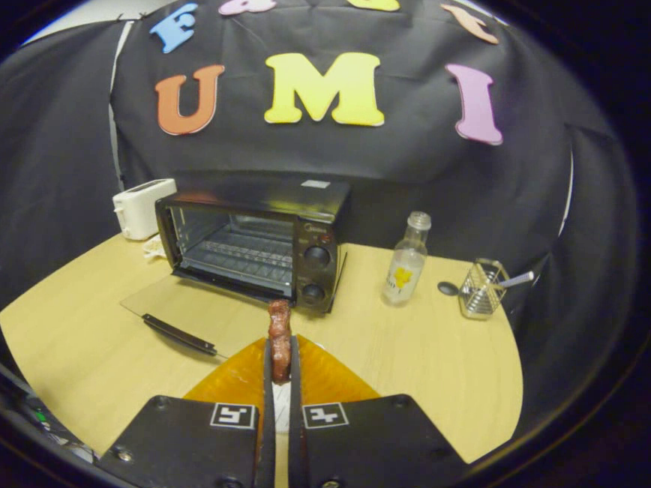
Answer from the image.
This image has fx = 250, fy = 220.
Operator: i need the depth for the bench at 433,352
Use inches.
Robot: around 13.6 inches
Operator: Check whether the spot at 367,112 lies at a greater depth than the spot at 375,224.
Robot: nope
Operator: Can you tell how far the electric oven at 253,240 is from the camera? Use inches.
Robot: around 22.1 inches
Operator: please estimate depth for the spot at 152,132
Use inches.
Robot: around 26.3 inches
